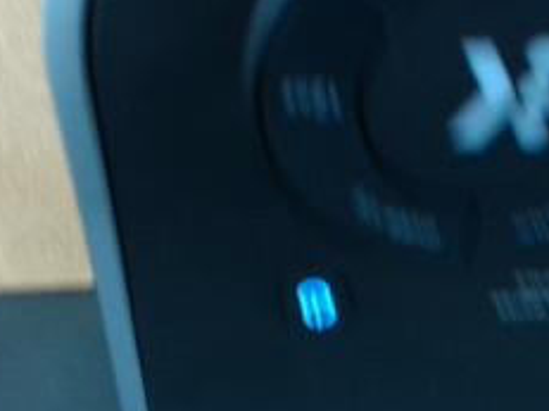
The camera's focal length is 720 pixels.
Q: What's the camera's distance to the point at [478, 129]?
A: In camera coordinates, the point at [478, 129] has a depth of 10.3 centimeters.
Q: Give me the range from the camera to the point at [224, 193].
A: The camera is separated from the point at [224, 193] by 11.2 centimeters.
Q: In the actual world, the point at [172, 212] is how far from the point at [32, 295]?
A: distance from the point at [172, 212] to the point at [32, 295] is roughly 44.9 centimeters
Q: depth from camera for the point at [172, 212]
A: The depth of the point at [172, 212] is 11.4 centimeters.
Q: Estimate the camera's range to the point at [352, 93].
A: In this image, the depth of the point at [352, 93] is roughly 10.0 centimeters.
